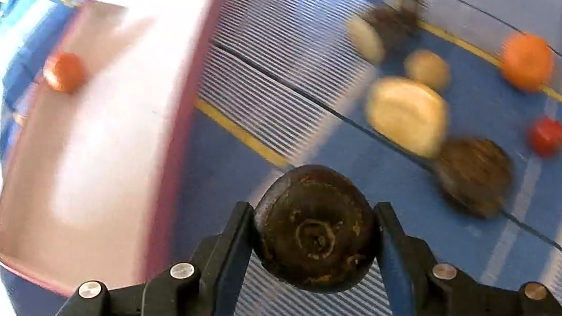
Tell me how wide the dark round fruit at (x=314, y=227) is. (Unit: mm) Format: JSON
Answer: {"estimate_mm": 40}
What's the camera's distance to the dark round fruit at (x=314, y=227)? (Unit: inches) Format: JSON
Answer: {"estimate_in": 4}
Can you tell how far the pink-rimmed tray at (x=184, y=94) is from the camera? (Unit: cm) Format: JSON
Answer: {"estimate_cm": 20}
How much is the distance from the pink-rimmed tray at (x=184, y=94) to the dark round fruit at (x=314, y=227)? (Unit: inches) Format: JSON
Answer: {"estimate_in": 6}
